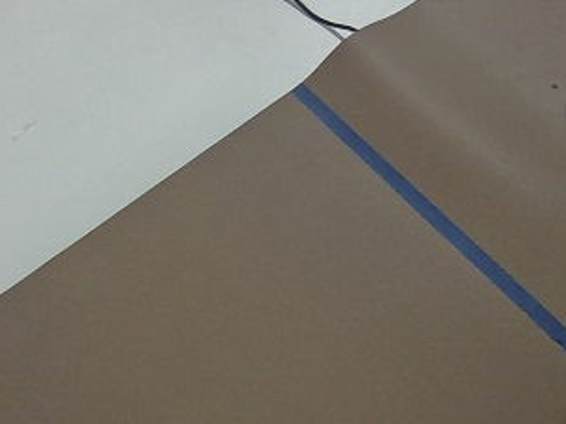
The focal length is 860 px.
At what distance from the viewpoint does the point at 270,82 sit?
27.91 inches

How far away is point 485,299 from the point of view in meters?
0.478

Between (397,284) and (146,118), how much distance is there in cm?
30.4

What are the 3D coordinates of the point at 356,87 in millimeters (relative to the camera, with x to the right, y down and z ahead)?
(48, -82, 560)

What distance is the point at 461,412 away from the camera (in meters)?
0.449

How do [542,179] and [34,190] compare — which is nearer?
[542,179]

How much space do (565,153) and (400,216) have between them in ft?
0.355

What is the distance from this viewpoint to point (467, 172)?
519mm

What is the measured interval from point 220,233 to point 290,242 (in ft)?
0.144

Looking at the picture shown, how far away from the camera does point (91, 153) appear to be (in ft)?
2.286

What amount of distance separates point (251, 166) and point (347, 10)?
25.3cm

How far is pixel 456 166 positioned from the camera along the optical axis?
1.714ft

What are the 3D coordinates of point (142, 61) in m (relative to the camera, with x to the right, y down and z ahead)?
(-0.120, -0.129, 0.740)

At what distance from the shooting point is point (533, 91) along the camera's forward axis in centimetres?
54.2

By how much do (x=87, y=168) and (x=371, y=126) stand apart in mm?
258

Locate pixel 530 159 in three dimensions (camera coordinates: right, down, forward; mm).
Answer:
(150, -32, 518)

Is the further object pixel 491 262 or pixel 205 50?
pixel 205 50

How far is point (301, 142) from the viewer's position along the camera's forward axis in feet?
1.793

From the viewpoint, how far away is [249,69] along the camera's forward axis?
0.719 m

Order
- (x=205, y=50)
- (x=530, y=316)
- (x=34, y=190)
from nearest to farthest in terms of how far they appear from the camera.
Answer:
(x=530, y=316) → (x=34, y=190) → (x=205, y=50)

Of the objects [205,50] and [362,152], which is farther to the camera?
[205,50]

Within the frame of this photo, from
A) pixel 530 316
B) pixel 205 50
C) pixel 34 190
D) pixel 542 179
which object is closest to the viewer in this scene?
pixel 530 316

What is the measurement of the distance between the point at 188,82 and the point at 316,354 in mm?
324
